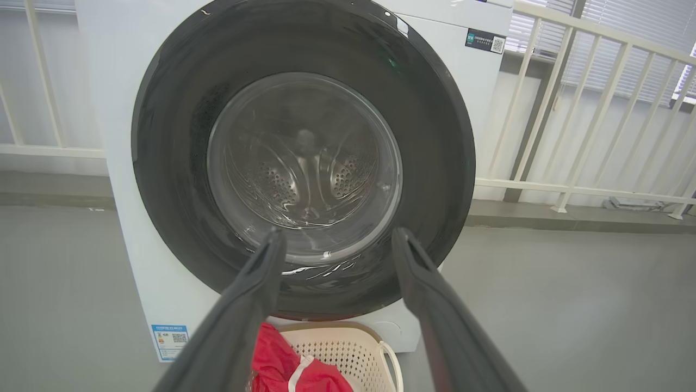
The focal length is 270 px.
The distance from the camera to the spot at pixel column 242, row 25 is 0.31 meters.
Measured from the camera, the spot at pixel column 619, row 193 is 1.59 meters away.
The picture puts the spot at pixel column 69, row 367 at a depth of 0.51 meters.
In this image, the depth of the spot at pixel column 431, row 139 is roughly 0.37 meters.
Between the spot at pixel column 154, row 87 and the spot at pixel column 212, row 158, the nearer to the camera turns out to be the spot at pixel column 154, row 87.
